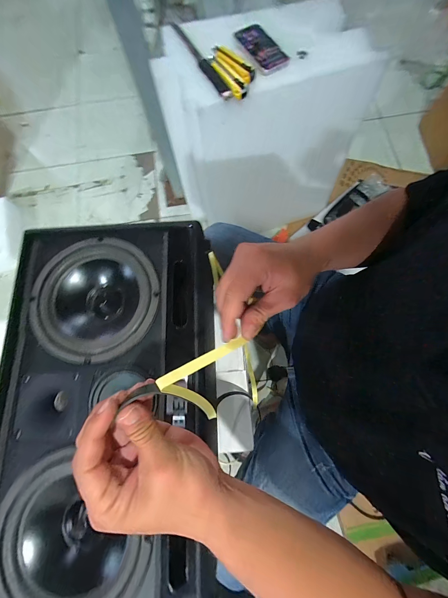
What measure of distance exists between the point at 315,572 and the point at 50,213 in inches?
61.88

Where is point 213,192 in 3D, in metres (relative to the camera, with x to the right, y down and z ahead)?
(-0.043, -0.438, 1.038)

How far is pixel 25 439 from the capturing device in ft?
1.18

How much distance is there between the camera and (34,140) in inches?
53.69

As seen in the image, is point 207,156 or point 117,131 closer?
point 207,156

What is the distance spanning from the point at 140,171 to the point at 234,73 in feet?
2.69

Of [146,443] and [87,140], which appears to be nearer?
[146,443]

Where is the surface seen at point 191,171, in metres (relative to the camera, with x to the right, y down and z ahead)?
(-0.121, -0.472, 0.932)

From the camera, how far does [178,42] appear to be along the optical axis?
63.9 centimetres

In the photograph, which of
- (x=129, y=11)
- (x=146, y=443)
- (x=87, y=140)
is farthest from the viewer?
(x=87, y=140)

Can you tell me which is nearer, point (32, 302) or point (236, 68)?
point (32, 302)

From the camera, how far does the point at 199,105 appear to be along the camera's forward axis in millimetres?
656

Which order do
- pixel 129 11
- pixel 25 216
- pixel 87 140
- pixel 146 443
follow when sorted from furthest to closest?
pixel 87 140 > pixel 25 216 > pixel 129 11 > pixel 146 443

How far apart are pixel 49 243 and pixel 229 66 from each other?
0.59 m

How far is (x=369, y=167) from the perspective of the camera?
1277 mm

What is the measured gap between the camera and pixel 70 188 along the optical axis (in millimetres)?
1283

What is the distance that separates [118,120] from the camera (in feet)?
3.96

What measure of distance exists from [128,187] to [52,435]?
3.928ft

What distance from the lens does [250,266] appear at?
22.9 centimetres

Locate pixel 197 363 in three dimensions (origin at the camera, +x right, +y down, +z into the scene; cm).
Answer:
(-2.3, 5.7, 22.1)

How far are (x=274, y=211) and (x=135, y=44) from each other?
0.71 metres

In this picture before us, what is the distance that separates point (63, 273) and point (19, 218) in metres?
1.10

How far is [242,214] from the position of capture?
1157mm
